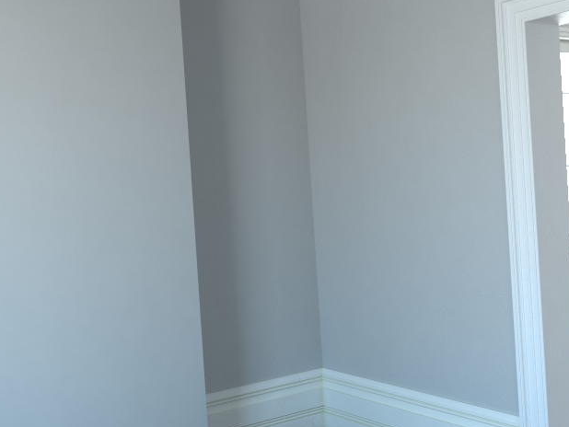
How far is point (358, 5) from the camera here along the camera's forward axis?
4315mm

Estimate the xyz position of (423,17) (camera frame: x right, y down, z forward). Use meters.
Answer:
(0.67, -0.95, 3.91)

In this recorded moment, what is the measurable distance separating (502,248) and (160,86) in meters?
1.79

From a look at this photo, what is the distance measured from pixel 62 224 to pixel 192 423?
3.87 feet

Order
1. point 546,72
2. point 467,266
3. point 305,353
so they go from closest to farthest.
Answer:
point 546,72
point 467,266
point 305,353

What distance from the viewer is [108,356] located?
383 cm

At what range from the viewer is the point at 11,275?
3601 millimetres

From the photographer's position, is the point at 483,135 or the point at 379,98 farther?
the point at 379,98

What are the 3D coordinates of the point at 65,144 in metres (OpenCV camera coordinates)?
(-0.98, -0.31, 3.73)

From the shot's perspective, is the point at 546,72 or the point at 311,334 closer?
the point at 546,72

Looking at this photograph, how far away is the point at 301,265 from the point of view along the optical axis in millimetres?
4762

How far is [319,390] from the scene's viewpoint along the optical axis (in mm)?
4776

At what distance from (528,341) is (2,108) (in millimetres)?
2483

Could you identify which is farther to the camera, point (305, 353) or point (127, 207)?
point (305, 353)

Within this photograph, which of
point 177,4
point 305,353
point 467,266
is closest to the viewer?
point 467,266

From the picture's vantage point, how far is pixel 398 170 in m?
4.14

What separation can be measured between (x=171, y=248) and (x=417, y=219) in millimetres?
1220

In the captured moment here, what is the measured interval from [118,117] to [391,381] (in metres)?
1.95

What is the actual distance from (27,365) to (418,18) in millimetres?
2414

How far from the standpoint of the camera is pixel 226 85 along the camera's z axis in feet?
14.8

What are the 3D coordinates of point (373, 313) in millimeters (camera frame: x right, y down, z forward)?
(481, 539, 4402)

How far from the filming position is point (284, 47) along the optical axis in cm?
470

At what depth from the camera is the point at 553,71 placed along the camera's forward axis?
3484mm
